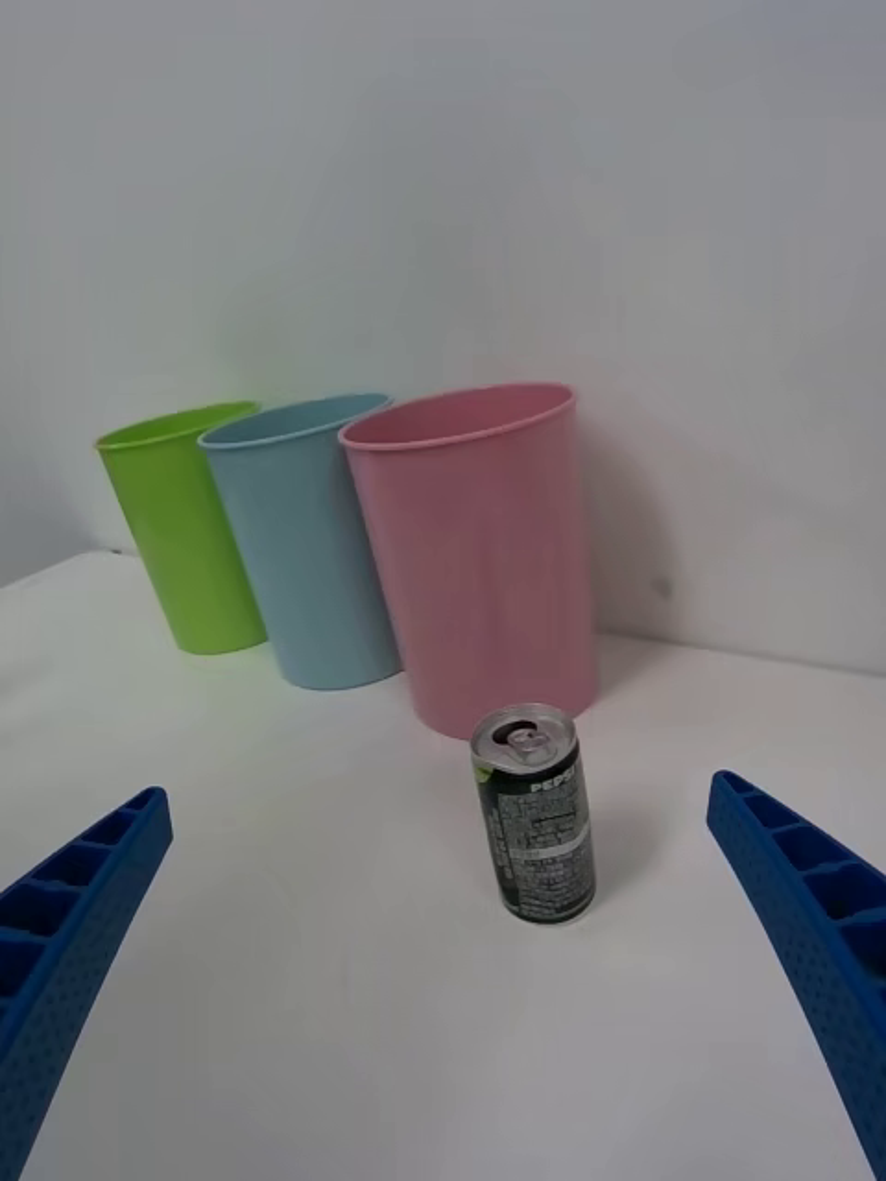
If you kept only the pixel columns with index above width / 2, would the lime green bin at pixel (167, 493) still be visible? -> no
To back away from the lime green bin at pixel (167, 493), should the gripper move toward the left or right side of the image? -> right
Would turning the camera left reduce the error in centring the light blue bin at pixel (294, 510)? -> yes
